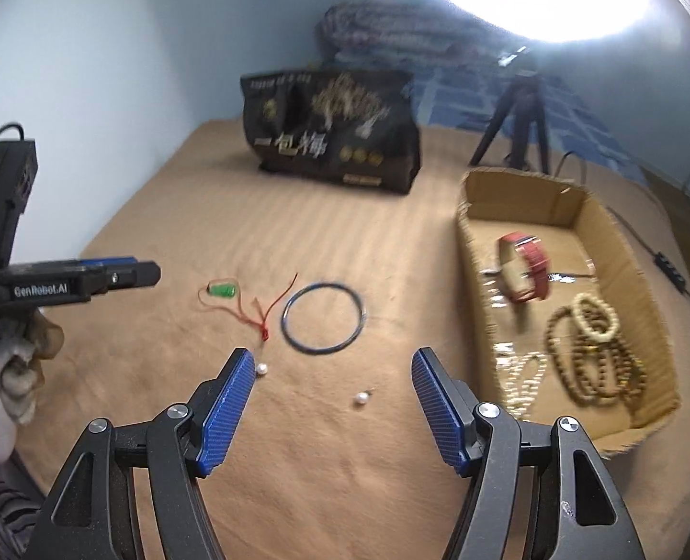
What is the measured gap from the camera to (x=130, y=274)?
16.0 centimetres

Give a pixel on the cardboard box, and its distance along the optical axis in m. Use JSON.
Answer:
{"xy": [574, 202], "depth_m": 0.248}

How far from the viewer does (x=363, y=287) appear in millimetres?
260

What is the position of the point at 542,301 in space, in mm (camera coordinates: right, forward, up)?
(179, 223, -20)

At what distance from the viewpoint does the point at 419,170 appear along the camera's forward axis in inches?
14.19

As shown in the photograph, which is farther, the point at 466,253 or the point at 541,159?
the point at 541,159

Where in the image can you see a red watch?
[526, 271]

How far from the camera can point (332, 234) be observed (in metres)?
0.304

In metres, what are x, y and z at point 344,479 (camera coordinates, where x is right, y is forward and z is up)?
(0.001, 0.165, -0.134)

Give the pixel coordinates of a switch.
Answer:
[665, 264]

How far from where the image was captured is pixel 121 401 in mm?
206

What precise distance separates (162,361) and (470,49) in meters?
1.120

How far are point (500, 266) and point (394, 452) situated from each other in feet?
0.586

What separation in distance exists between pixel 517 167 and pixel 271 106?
30.4cm

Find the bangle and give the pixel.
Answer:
[322,318]

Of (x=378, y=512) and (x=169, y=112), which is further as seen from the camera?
(x=169, y=112)

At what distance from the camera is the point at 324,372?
0.707ft

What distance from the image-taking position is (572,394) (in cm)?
16.4

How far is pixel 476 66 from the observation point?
728 mm

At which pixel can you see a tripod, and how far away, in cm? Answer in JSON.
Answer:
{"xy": [522, 127], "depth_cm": 23.5}

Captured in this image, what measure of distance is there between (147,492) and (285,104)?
43.8 cm

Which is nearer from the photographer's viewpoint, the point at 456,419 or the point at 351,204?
the point at 456,419

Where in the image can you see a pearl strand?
[524,384]
